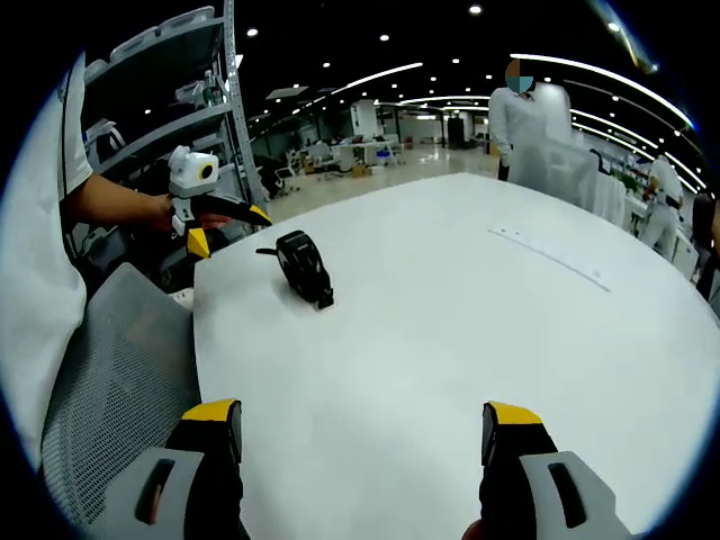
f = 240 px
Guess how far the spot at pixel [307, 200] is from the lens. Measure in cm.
About 338.5 centimetres
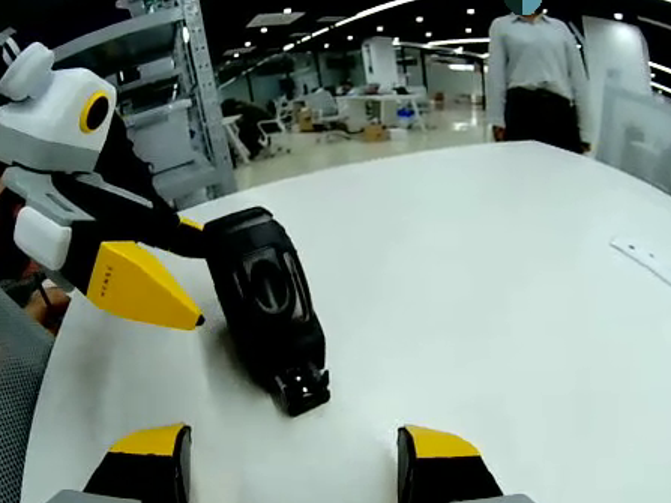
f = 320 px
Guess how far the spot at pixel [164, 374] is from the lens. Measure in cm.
About 18.2 centimetres
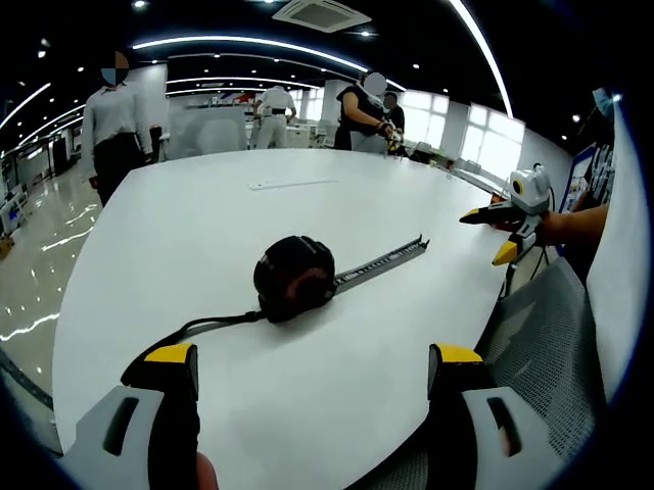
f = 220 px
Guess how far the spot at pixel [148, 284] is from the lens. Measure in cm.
About 23.4 centimetres
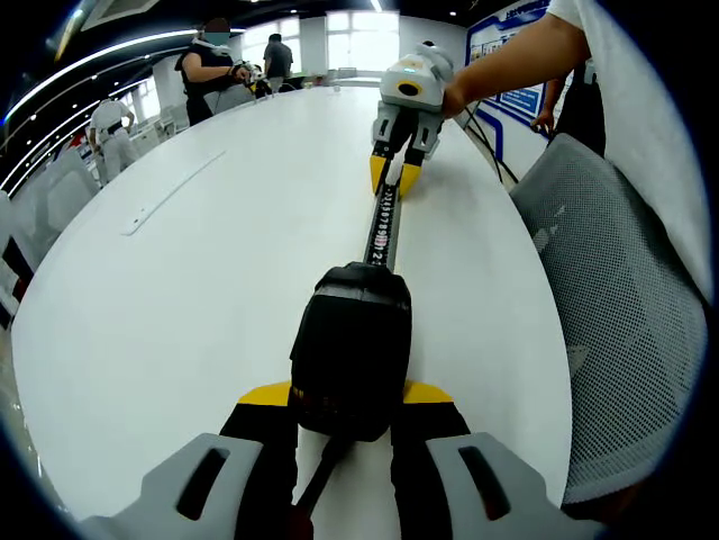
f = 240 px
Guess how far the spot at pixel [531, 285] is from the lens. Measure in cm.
About 20.5 centimetres
